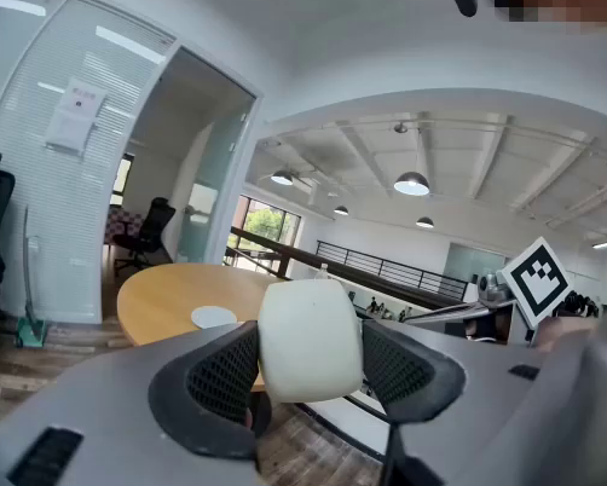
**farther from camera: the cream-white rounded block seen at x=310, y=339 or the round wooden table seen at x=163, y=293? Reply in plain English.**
The round wooden table lies farther out.

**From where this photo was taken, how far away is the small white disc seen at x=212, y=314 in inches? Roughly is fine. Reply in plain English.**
Estimated at 23 inches.

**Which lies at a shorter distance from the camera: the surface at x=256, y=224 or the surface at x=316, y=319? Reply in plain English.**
The surface at x=316, y=319.

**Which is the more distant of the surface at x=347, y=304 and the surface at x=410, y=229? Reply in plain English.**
Looks like the surface at x=410, y=229.

